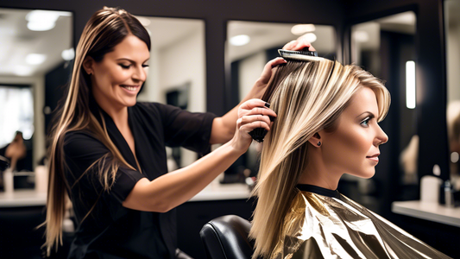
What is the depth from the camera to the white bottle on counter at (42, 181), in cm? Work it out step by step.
Edges: (41, 165), (41, 193)
Physical size across the line of sight ≈ 24.5 cm
Size in pixels = 193 − 165 = 28 px
Focal length ≈ 380 px
Depth = focal length × physical size / size in pixels = 380 × 24.5 / 28 = 332.5 cm
